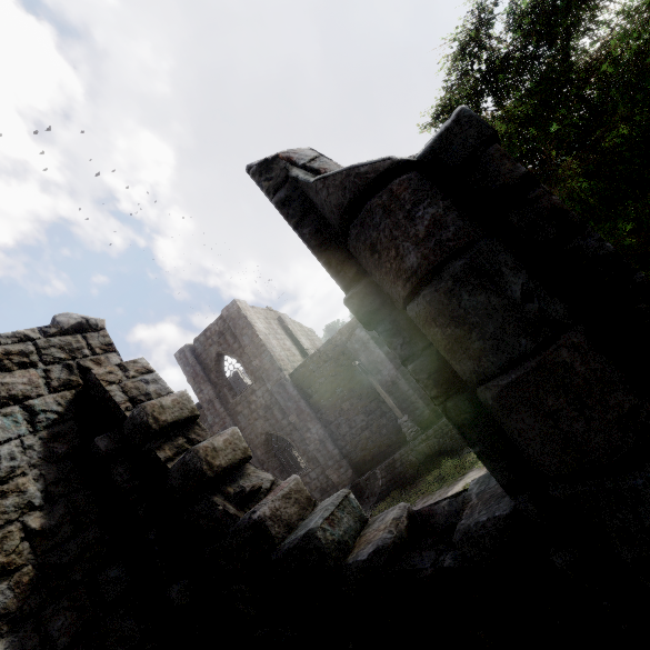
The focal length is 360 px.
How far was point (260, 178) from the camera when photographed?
9.37 feet

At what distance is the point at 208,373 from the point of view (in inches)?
915

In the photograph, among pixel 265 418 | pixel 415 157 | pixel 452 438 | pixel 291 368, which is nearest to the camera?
pixel 415 157

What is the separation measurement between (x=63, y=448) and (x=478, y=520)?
502cm

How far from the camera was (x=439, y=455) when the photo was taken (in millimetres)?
16763

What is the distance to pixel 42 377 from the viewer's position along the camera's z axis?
16.7ft

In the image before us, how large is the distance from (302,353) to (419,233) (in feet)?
80.2

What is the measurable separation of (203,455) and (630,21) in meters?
6.07

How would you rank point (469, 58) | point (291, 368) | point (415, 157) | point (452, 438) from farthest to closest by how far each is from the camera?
1. point (291, 368)
2. point (452, 438)
3. point (469, 58)
4. point (415, 157)

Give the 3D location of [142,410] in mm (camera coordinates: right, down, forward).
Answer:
(-2332, 1101, 4585)

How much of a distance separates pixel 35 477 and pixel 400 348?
4.76 m

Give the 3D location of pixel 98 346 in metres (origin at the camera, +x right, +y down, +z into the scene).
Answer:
(-3.76, 0.35, 5.93)

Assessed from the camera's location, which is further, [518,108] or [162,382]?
[162,382]

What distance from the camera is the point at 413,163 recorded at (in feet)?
7.08

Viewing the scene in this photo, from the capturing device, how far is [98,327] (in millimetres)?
6153

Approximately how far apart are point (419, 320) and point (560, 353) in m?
0.73

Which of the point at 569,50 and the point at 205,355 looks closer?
the point at 569,50

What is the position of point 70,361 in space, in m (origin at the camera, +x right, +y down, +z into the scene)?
(-3.89, 0.57, 5.48)

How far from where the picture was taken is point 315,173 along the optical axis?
259cm

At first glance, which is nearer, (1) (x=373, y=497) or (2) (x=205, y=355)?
(1) (x=373, y=497)

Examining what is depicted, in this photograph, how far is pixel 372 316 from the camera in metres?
2.47

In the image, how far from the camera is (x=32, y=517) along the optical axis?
4090 millimetres

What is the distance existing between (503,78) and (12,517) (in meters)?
7.97
